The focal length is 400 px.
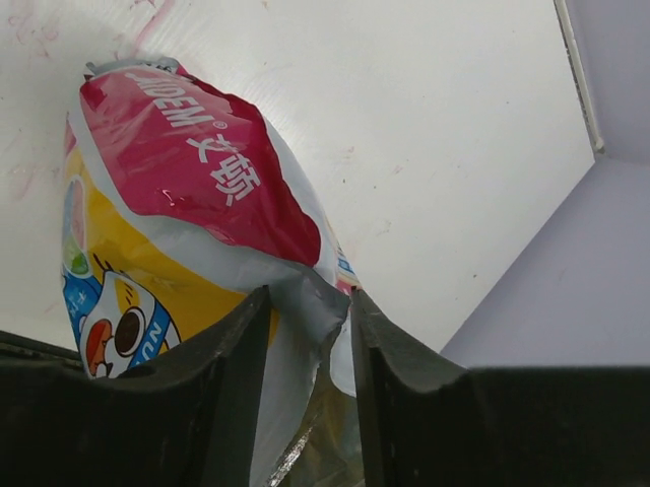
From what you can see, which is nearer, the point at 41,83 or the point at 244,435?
the point at 244,435

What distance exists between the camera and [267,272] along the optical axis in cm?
14.7

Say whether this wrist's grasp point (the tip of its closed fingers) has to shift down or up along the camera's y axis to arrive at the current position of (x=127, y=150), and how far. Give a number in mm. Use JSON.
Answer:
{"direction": "up", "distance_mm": 66}

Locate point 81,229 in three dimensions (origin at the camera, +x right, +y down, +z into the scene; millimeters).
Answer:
(-132, -10, 212)

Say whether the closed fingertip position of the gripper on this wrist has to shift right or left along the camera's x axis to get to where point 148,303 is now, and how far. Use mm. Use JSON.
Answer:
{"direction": "left", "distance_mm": 75}

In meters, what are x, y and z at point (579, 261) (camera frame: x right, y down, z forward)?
(0.475, 0.024, 0.744)

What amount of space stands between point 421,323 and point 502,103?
0.381 metres

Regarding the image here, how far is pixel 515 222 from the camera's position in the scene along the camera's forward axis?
2.384 feet

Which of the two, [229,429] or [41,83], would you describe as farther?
[41,83]

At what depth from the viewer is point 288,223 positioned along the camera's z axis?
15.2cm

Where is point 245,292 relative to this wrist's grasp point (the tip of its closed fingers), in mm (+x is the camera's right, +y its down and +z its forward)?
(-25, -2, 2)

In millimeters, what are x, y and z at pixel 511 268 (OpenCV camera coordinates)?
(368, 40, 792)

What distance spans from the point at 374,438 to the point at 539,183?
2.445 feet

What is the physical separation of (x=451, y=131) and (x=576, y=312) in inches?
16.71

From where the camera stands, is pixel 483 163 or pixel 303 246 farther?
pixel 483 163

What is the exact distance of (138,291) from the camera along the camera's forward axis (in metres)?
0.186

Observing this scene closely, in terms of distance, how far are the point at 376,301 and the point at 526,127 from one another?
36.5 centimetres

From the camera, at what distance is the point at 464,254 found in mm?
688

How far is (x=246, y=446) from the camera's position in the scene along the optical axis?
4.21 inches

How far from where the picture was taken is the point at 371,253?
22.44 inches

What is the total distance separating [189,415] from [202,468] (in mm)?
15

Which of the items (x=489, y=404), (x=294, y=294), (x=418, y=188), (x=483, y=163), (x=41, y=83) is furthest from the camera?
(x=483, y=163)

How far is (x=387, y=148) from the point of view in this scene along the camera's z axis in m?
0.503

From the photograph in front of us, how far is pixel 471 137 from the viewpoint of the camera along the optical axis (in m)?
0.572

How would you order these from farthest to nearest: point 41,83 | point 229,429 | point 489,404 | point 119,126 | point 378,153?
point 378,153 → point 41,83 → point 119,126 → point 229,429 → point 489,404

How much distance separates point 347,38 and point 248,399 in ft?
1.327

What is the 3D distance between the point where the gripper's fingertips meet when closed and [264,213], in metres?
0.038
